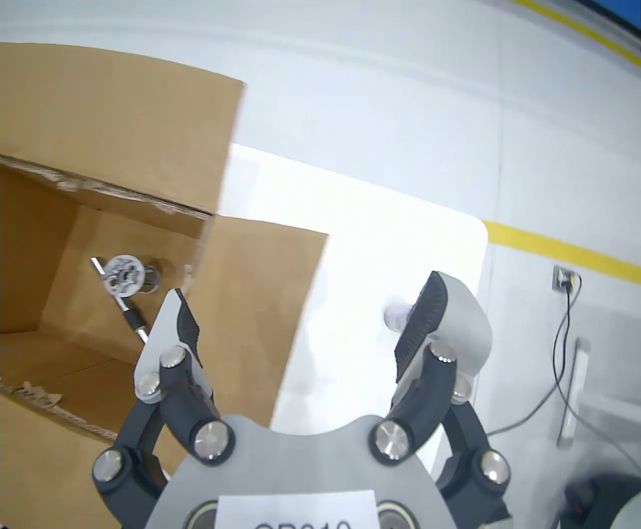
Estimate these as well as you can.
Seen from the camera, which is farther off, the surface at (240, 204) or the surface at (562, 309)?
the surface at (562, 309)
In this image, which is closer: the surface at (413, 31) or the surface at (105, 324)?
the surface at (105, 324)
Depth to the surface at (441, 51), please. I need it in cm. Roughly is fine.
~119 cm
